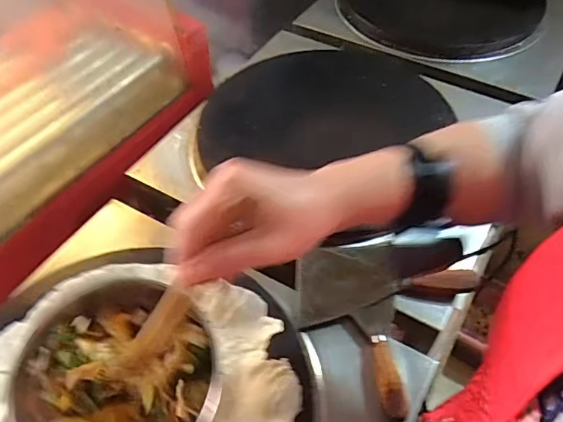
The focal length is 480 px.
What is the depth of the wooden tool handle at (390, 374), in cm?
52.7
